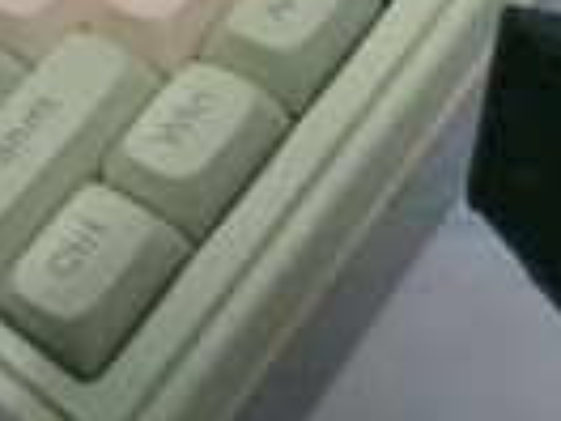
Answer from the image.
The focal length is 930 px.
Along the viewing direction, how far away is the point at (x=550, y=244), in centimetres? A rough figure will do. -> roughly 10 cm
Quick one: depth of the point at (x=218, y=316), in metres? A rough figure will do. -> roughly 0.12 m
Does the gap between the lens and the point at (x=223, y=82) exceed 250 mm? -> no
